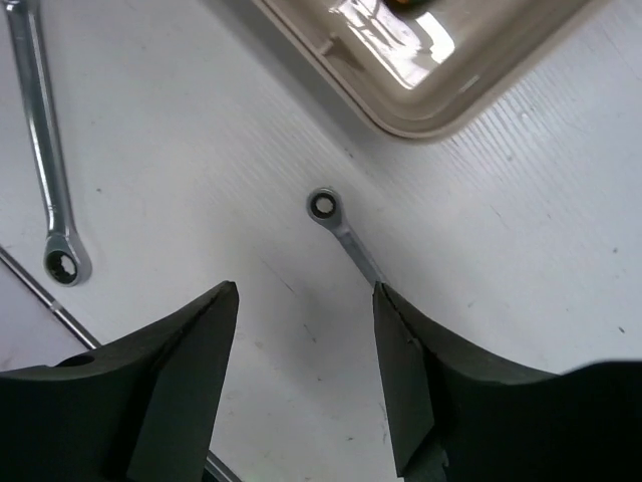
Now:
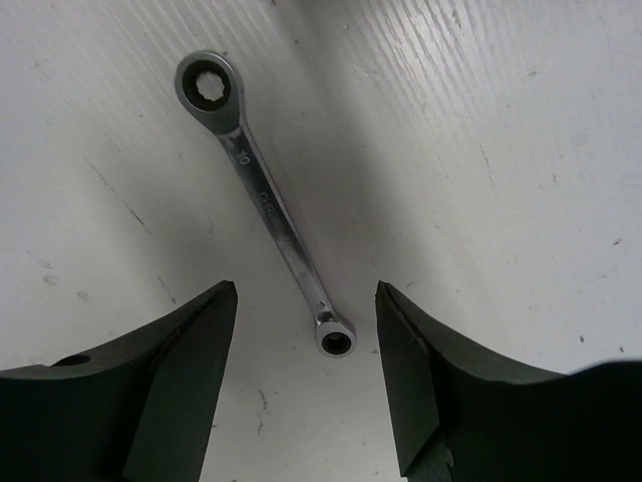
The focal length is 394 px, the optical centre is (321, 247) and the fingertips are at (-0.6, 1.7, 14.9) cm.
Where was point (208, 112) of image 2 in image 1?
[324, 219]
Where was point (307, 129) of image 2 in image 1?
[381, 217]
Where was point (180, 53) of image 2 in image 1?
[306, 191]
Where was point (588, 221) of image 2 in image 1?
[585, 239]
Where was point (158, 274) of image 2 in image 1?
[304, 323]
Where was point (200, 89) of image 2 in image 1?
[318, 207]
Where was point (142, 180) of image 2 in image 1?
[290, 263]
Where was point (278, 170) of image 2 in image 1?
[368, 244]
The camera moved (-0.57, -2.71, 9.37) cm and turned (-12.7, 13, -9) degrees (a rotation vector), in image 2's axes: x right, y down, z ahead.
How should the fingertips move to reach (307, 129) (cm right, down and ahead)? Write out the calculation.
In image 1: (381, 217)
Lens distortion: small
Corrected for the turn = (381, 217) rotated by (12.7, -13, 9) degrees = (303, 130)
Disparity in x = 303 − 307 = -4 px, too small to triangulate
Estimated depth ≈ 14.3 cm
Right of the camera = (x − centre x) × depth ÷ focal length = (307 − 321) × 14.3 ÷ 394 = -0.5 cm
Down from the camera = (y − centre y) × depth ÷ focal length = (129 − 247) × 14.3 ÷ 394 = -4.3 cm
Offset = (right, down, depth) − fingertips = (-0.5, -4.3, 14.3) − (-0.6, 1.7, 14.9) = (0.1, -6.0, -0.6) cm
If I closed now, would that point be between the fingertips? no
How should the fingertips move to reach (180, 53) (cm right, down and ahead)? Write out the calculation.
In image 1: (306, 191)
Lens distortion: small
Corrected for the turn = (306, 191) rotated by (12.7, -13, 9) degrees = (228, 84)
Disparity in x = 228 − 180 = 48 px
Pixels from centre = 228 − 321 = -93 px
Depth = (focal length × move right − pixels from centre × move ahead) ÷ disparity = (394 × (-0.57) − (-93) × 9.37) ÷ 48 = (-224.58 − (-871.41)) ÷ 48 = 646.83 ÷ 48 = 13.5 cm
Right of the camera = (x − centre x) × depth ÷ focal length = (180 − 321) × 13.5 ÷ 394 = -4.8 cm
Down from the camera = (y − centre y) × depth ÷ focal length = (53 − 247) × 13.5 ÷ 394 = -6.6 cm
Offset = (right, down, depth) − fingertips = (-4.8, -6.6, 13.5) − (-0.6, 1.7, 14.9) = (-4.2, -8.3, -1.4) cm
If I closed now, would that point be between the fingertips? no
